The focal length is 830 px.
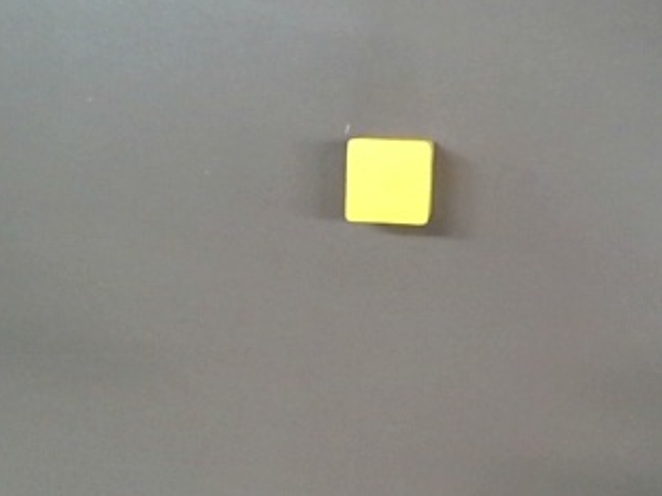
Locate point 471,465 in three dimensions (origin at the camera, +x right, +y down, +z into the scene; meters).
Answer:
(0.096, 0.148, 0.550)

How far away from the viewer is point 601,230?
0.513 meters

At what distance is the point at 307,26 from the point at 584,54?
0.172 metres

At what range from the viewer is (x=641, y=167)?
1.649ft

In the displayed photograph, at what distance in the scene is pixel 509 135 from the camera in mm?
514

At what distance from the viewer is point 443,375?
544mm

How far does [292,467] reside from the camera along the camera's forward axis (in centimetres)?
57.3

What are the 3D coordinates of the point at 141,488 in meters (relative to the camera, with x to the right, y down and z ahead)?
(-0.136, 0.174, 0.596)

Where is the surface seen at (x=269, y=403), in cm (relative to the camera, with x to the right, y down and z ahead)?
(-4.2, 10.8, 56.9)

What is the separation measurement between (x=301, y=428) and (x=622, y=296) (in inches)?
9.20

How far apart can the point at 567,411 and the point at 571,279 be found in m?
0.089

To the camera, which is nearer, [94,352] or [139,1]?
[139,1]

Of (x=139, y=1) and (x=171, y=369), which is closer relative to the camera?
(x=139, y=1)

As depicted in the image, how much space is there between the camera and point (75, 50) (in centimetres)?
55.5

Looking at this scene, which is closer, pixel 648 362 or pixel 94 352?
pixel 648 362

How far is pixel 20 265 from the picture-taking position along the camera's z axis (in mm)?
585

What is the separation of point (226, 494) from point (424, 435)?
150mm

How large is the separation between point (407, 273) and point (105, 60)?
24.0 cm

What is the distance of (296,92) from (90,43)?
0.139m

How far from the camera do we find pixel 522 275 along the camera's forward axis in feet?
1.725

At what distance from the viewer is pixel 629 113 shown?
49.9 centimetres
